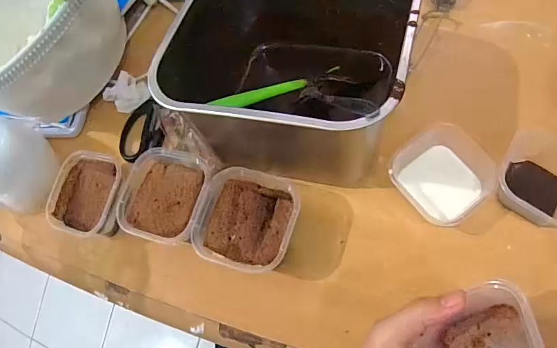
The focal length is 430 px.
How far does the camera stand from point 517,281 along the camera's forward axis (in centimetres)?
30.6

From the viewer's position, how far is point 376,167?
0.370m

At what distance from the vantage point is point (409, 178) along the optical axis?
0.350 metres

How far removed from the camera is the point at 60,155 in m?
0.447

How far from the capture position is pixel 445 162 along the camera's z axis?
13.77 inches

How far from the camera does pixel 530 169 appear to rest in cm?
34.4

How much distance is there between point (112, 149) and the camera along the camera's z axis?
0.425 metres

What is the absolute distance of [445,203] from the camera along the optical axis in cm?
33.4
